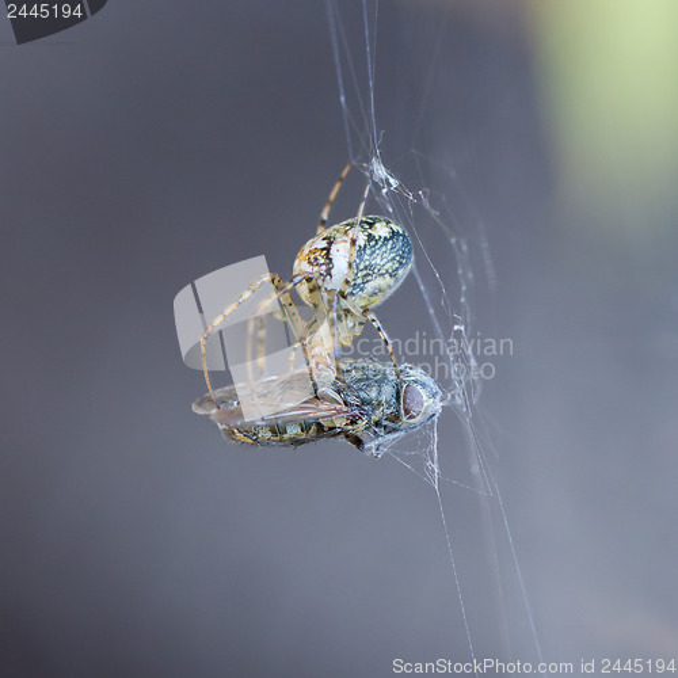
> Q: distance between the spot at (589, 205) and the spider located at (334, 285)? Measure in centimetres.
1.3 centimeters
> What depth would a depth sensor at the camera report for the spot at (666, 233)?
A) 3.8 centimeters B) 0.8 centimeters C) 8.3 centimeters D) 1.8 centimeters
A)
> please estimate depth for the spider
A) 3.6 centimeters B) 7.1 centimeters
A)
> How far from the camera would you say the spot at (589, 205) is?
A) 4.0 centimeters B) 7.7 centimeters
A)
